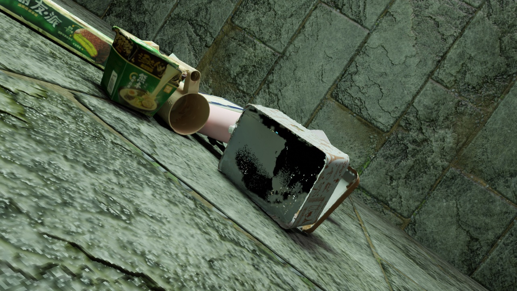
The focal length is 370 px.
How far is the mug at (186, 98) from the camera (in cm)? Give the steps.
Edges: (193, 67), (179, 134)
Real size across the view: about 12.8 cm
Size in pixels = sqrt((193 - 179)^2 + (134 - 67)^2) = 68 px
Depth = focal length * real size / size in pixels = 370 * 12.8 / 68 = 69.6 cm
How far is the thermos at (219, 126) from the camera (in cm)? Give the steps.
Edges: (225, 108), (212, 138)
Real size across the view: about 6.4 cm
Size in pixels = sqrt((225 - 212)^2 + (138 - 108)^2) = 33 px
Depth = focal length * real size / size in pixels = 370 * 6.4 / 33 = 71.8 cm
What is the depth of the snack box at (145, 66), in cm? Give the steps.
Edges: (110, 48), (177, 87)
Real size across the view: about 13.2 cm
Size in pixels = sqrt((177 - 110)^2 + (87 - 48)^2) = 78 px
Depth = focal length * real size / size in pixels = 370 * 13.2 / 78 = 62.6 cm
